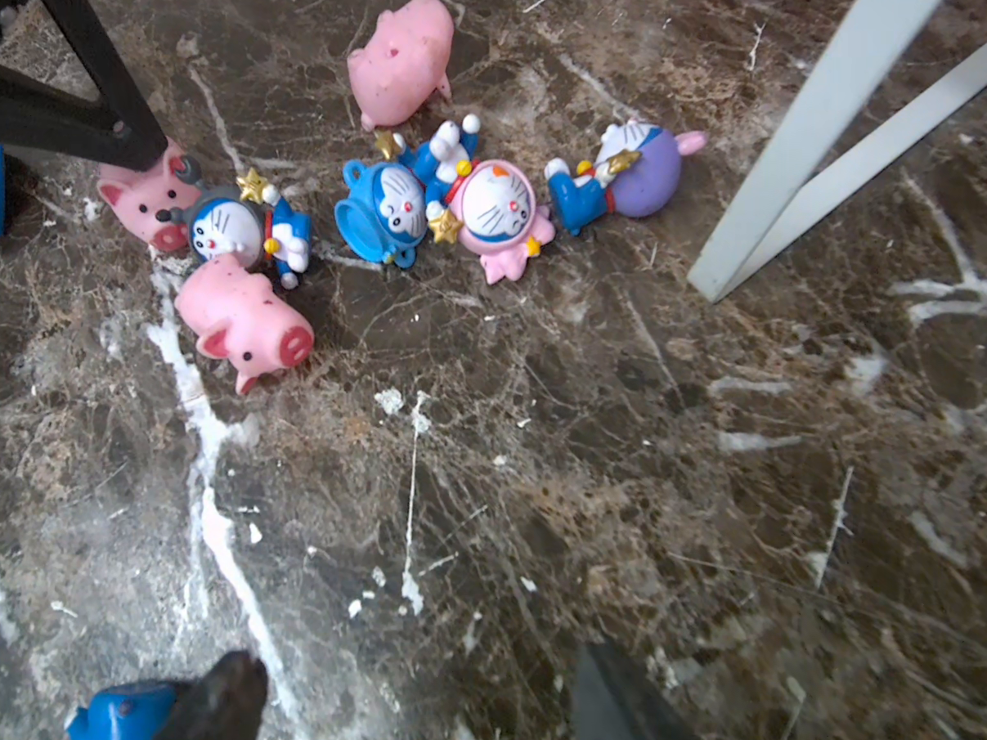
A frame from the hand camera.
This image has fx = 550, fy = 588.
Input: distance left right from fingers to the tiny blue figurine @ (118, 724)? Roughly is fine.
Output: Left: 76 millimetres.
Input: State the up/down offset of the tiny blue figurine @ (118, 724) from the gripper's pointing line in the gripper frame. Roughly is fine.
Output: Down: 48 millimetres.
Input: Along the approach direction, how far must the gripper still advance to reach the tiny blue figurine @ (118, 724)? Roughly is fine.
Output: 21 millimetres.
